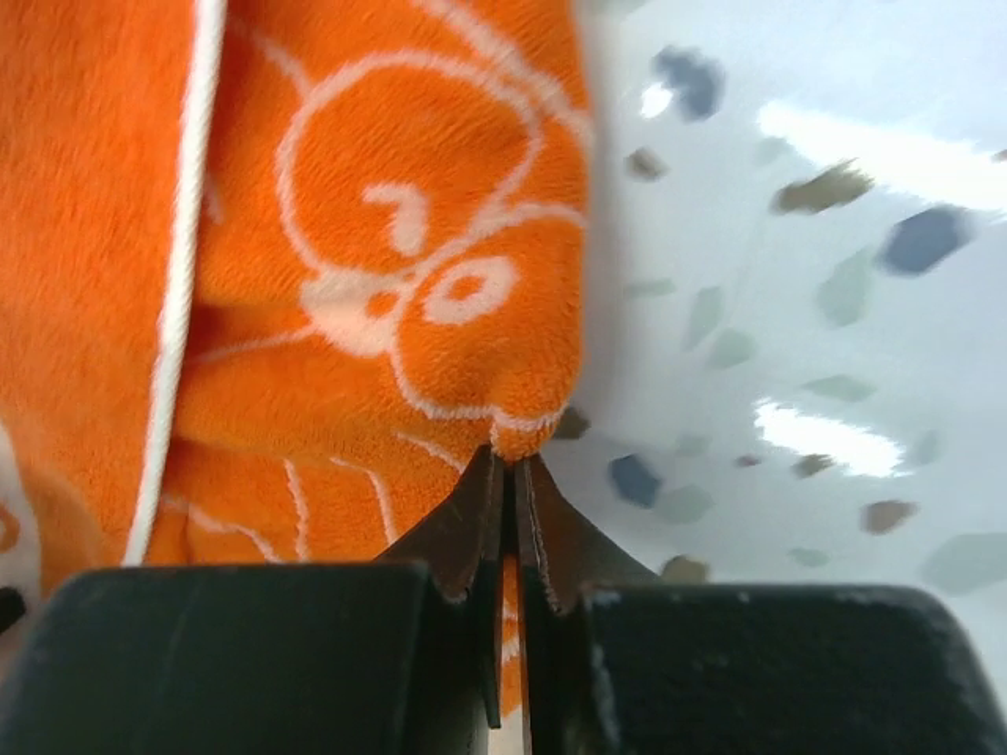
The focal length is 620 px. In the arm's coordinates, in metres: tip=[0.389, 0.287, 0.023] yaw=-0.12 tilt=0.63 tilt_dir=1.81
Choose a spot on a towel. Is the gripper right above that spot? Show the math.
Towel: pixel (291, 220)
Going straight down, the gripper lands at: (521, 444)
Gap right in the picture ≈ -0.047 m
Gap up in the picture ≈ 0.056 m
Picture right, in the arm's axes = (cos(yaw), sin(yaw)) = (cos(-0.12), sin(-0.12)) = (0.993, -0.120)
Picture up, in the arm's axes = (-sin(yaw), cos(yaw)) = (0.120, 0.993)
Move = gap right * picture right + gap up * picture up = -0.047 * (0.993, -0.120) + 0.056 * (0.120, 0.993) = (-0.040, 0.061) m
Target = tip + move = (0.389, 0.287) + (-0.040, 0.061) = (0.349, 0.348) m
Distance to move = sqrt((-0.040)^2 + 0.061^2) = 0.073 m
Lined up (within 0.02 m)? 0.073 >= 0.02, so no
